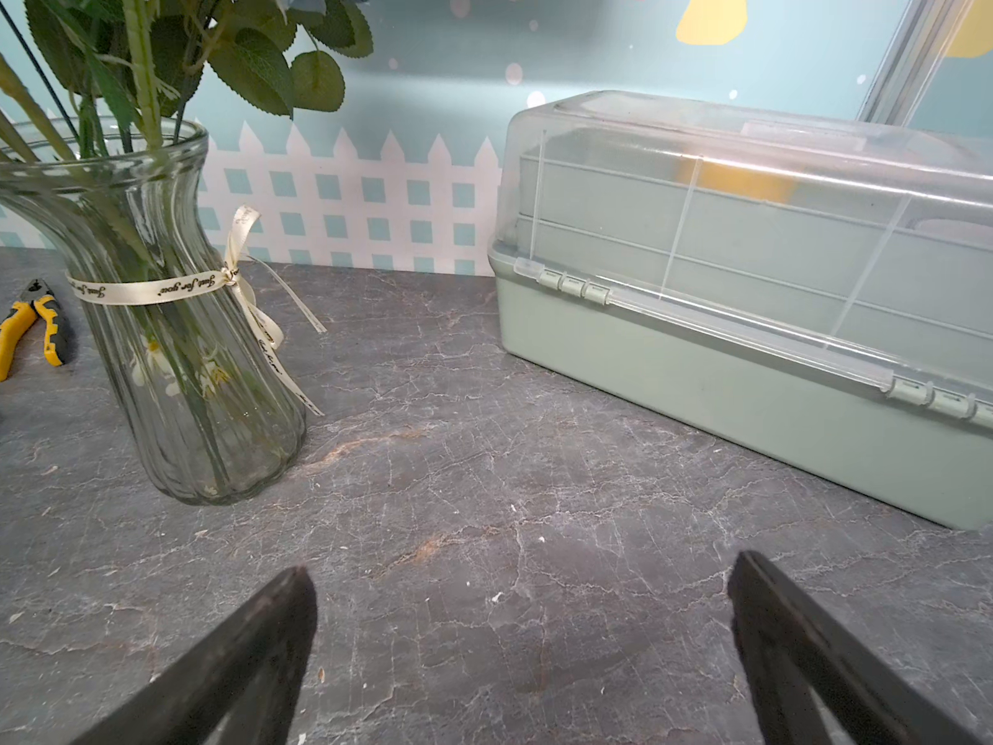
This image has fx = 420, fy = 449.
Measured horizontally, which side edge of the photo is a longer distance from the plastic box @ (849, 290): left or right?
left

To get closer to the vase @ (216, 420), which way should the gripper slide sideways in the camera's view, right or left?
left

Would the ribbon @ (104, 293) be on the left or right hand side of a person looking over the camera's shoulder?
left

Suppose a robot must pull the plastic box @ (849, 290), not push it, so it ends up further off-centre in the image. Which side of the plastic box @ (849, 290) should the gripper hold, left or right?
right

